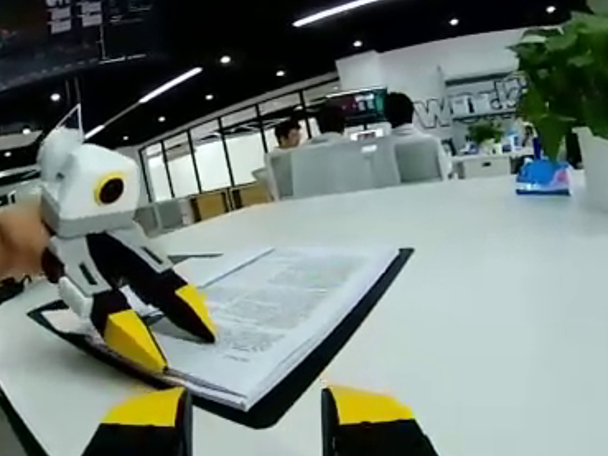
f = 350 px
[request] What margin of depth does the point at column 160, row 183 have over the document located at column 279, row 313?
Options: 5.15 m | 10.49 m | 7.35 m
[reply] 5.15 m
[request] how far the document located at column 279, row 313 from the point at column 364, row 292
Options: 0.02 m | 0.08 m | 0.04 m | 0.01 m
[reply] 0.08 m
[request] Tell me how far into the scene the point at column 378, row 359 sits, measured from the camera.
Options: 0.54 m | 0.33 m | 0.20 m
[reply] 0.20 m
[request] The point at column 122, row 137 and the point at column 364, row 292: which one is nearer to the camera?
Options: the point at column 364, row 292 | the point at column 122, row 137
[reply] the point at column 364, row 292
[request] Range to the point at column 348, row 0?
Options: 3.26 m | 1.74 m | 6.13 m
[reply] 3.26 m
